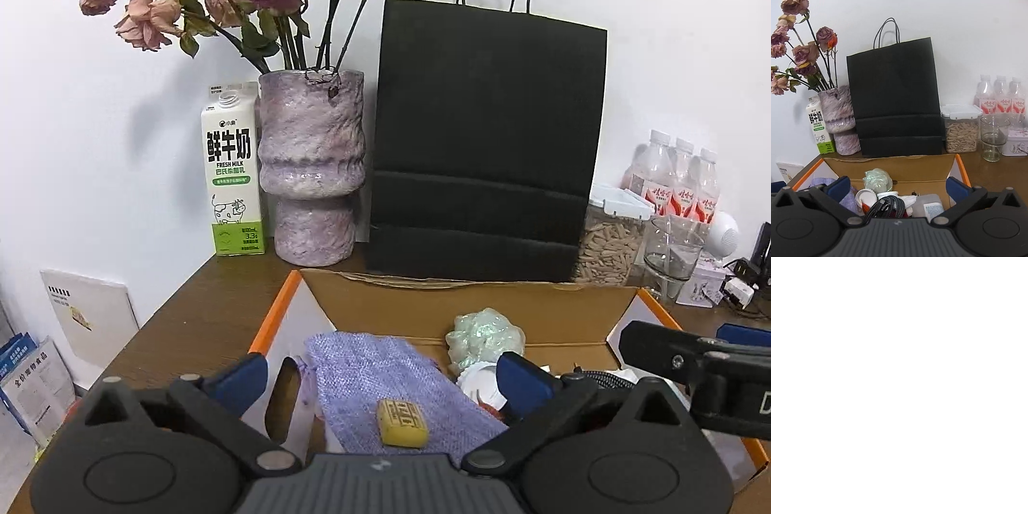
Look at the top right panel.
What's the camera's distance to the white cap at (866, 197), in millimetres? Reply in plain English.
The camera sees the white cap at (866, 197) at a depth of 253 mm.
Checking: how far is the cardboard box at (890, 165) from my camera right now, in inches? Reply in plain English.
The distance between the lens and the cardboard box at (890, 165) is 12 in.
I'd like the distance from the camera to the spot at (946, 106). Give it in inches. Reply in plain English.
In camera coordinates, the spot at (946, 106) has a depth of 18 in.
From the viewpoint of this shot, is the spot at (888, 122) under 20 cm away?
No
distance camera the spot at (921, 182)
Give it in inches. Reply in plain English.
The range from the camera to the spot at (921, 182) is 12 in.
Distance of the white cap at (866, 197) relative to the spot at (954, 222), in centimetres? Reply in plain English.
The spot at (954, 222) and the white cap at (866, 197) sit about 24 cm from each other.
